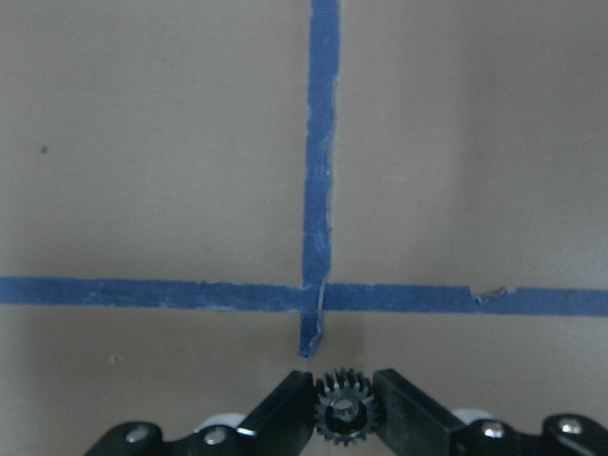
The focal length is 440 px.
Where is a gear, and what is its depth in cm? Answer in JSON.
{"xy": [345, 408], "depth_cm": 14.6}
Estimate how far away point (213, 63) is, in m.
0.148
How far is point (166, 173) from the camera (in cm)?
15.5
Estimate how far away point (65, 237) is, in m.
0.159
